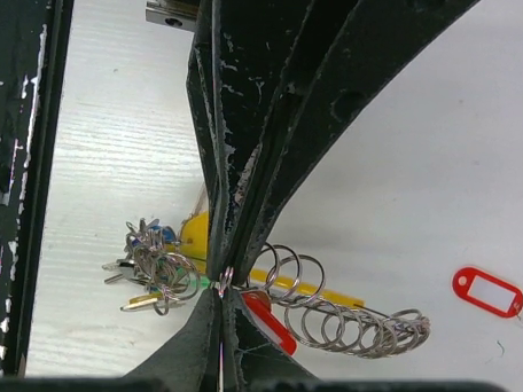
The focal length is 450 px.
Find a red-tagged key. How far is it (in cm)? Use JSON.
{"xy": [478, 288], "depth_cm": 29.1}
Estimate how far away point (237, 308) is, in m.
0.12
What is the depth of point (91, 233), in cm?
28.5
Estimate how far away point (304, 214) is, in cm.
29.1
